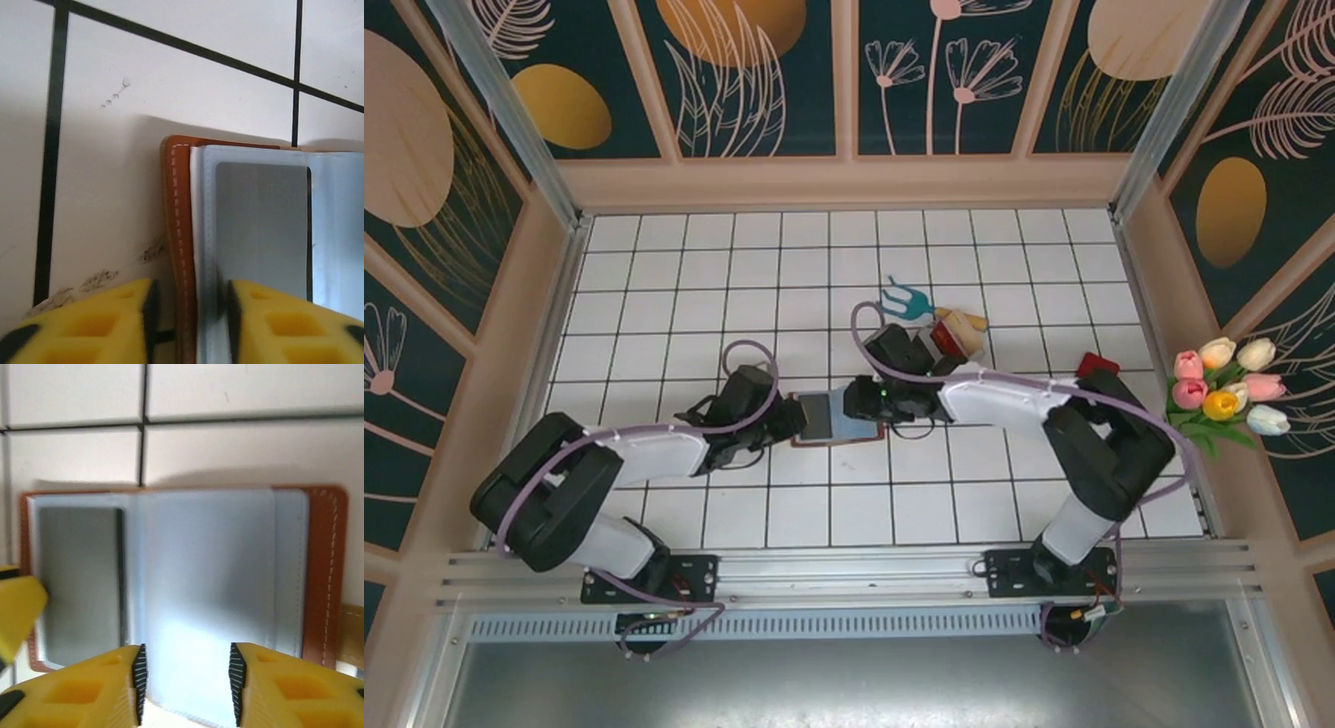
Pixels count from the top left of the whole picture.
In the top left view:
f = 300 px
Give me the range from the camera to pixel (261, 85).
=> The camera is 124mm from pixel (261, 85).
Between the tabletop at pixel (0, 190) and pixel (147, 124), which is at greater depth?
=> Pixel (147, 124), by depth.
what depth is pixel (61, 137) at
=> It's 84mm away.
camera to the matt grey panel at pixel (261, 228) distance pls
=> Somewhere near 105mm.
